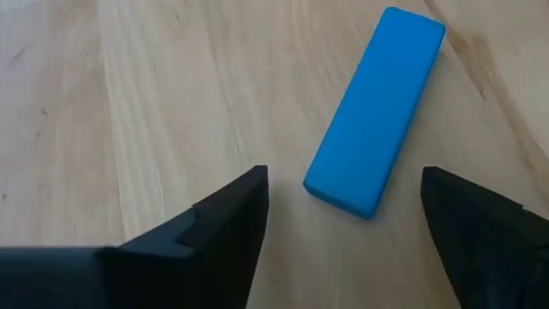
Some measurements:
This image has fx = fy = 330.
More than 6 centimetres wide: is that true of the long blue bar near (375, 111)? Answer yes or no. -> no
